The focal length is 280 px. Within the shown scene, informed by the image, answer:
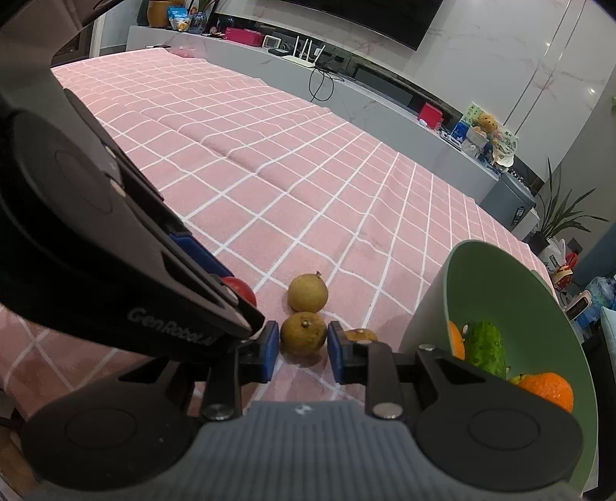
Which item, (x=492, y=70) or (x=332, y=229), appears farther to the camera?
(x=492, y=70)

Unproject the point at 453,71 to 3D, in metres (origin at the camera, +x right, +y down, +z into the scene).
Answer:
(0.930, -1.168, 1.326)

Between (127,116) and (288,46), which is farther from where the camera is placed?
(288,46)

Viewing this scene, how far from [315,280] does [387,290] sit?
0.082m

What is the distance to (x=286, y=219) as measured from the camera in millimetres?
247

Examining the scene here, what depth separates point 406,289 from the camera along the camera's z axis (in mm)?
242

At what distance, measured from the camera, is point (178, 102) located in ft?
1.140

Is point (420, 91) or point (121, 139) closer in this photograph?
point (121, 139)

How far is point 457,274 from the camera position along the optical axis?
186 millimetres

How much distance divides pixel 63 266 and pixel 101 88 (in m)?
0.497

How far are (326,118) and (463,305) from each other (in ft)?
1.375

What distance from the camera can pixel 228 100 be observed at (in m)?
0.408

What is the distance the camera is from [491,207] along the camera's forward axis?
1.303m

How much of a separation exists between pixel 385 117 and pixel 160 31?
196.2cm

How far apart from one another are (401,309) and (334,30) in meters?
1.986

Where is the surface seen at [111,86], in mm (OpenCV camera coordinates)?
(-322, -291, 335)

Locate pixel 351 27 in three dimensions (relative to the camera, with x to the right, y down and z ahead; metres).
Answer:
(0.311, -1.502, 1.402)

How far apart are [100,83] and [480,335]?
2.052 feet

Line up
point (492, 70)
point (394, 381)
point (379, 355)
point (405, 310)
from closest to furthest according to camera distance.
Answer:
point (394, 381), point (379, 355), point (405, 310), point (492, 70)

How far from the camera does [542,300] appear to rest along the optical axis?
18.6 centimetres

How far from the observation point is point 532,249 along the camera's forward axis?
148.6 cm

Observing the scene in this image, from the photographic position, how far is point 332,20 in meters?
1.408

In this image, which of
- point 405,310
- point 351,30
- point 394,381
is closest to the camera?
point 394,381
